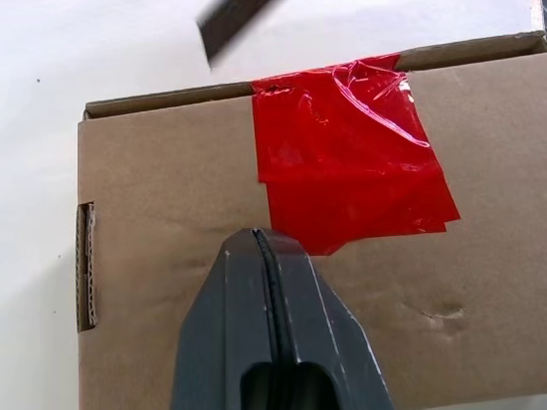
| straight-line distance the box at column 449, row 305 to the red tape at column 349, row 168 (millimeters) | 42 |
| the red tape width estimate (millimeters) | 49 |
| distance from camera to the box (millimeters) | 95 |
